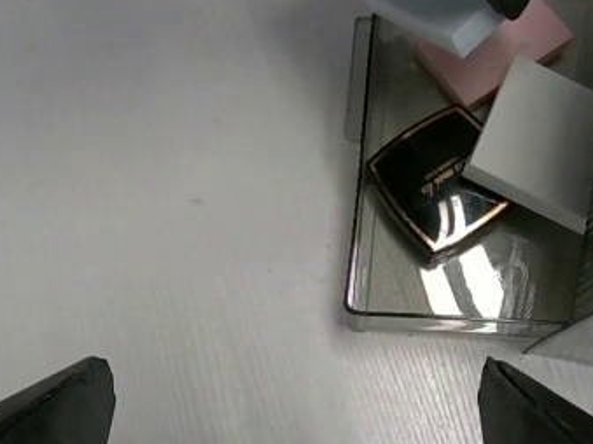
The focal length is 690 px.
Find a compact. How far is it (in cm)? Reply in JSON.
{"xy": [441, 210], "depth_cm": 35.1}
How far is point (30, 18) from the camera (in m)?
0.41
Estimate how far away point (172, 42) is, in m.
0.41
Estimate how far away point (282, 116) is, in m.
0.39
